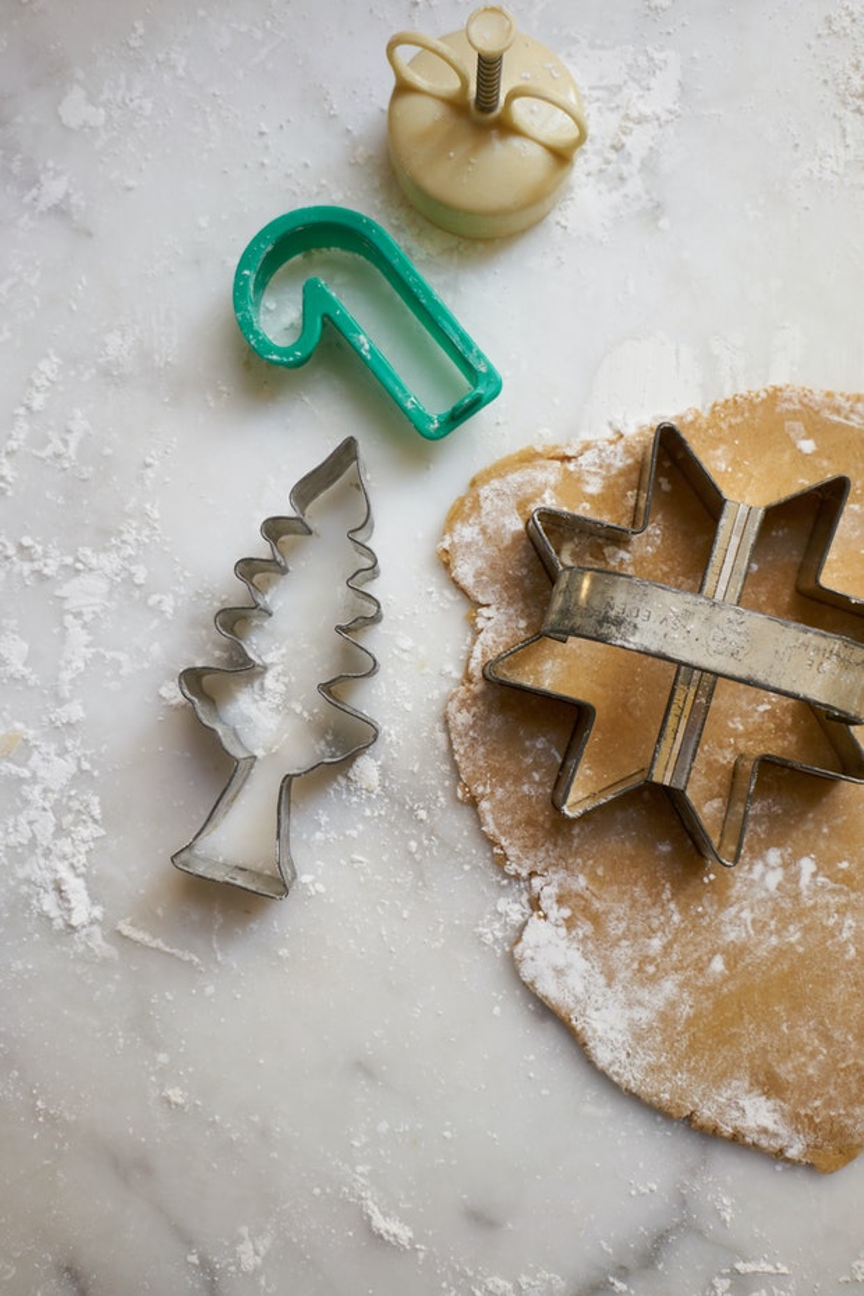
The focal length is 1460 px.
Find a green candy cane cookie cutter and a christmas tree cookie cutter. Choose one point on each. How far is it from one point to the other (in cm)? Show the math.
Green candy cane cookie cutter: pixel (332, 310), depth ≈ 36.6 cm
Christmas tree cookie cutter: pixel (255, 675), depth ≈ 36.9 cm
Offset in the image plane ≈ 9.4 cm
Depth offset = 36.9 − 36.6 = 0.3 cm
Distance = √(offset in the image plane² + depth offset²) = √(9.4² + 0.3²) = 9.4 cm
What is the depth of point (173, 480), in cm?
37.7
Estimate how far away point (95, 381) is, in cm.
38.0
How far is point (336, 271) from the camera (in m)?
0.38
